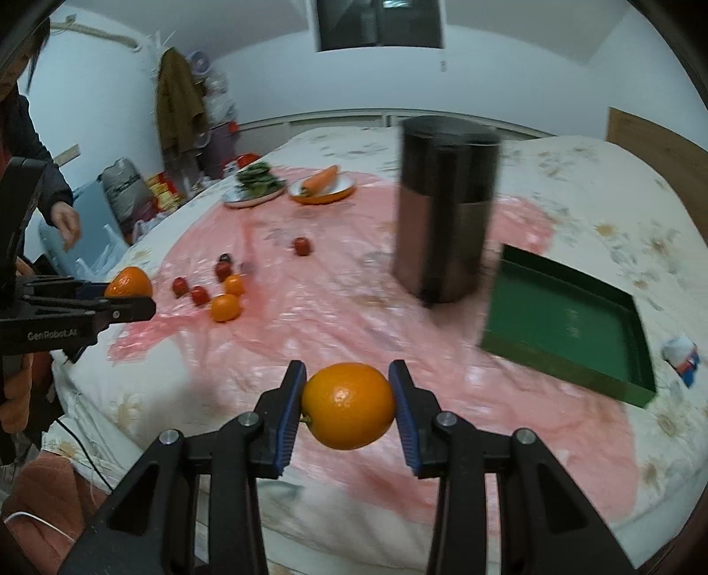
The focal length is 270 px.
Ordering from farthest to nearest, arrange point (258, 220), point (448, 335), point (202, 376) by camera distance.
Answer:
point (258, 220) → point (448, 335) → point (202, 376)

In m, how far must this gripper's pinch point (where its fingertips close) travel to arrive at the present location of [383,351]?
0.170

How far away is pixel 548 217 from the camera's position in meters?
0.530

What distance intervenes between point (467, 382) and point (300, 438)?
173mm

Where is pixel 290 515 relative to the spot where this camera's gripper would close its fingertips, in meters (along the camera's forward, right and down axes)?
(0.038, -0.047, 0.144)

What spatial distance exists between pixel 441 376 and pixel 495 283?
0.179 metres

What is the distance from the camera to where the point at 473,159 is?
0.752ft

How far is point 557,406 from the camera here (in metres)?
0.208

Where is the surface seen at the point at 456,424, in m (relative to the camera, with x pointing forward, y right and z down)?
(0.069, 0.033, 0.038)

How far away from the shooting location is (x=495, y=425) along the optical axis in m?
0.207

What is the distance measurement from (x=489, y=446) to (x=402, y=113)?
2146mm

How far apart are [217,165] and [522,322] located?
91.75 inches

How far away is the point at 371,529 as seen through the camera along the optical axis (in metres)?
0.156

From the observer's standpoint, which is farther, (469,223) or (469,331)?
(469,331)

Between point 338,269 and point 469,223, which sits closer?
point 469,223

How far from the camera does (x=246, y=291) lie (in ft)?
1.289

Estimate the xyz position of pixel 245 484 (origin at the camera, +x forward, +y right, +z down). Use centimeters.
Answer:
(4.9, -2.3, 4.4)

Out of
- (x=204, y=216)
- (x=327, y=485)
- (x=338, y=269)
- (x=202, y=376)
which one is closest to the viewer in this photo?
(x=327, y=485)

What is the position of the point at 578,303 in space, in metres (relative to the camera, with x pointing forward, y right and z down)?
(0.324, 0.379, 0.013)

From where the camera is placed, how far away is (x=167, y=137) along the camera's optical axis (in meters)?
1.316

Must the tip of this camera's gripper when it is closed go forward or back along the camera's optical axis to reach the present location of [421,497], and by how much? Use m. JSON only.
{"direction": "forward", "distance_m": 0.042}

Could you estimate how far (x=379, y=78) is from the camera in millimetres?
1492

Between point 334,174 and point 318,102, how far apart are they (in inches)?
62.32

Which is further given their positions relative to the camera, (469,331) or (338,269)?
(338,269)

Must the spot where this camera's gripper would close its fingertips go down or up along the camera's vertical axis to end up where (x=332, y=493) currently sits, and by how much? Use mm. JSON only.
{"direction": "down", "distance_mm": 126}

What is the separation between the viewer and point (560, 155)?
28.05 inches

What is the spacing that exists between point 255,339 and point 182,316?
0.151m
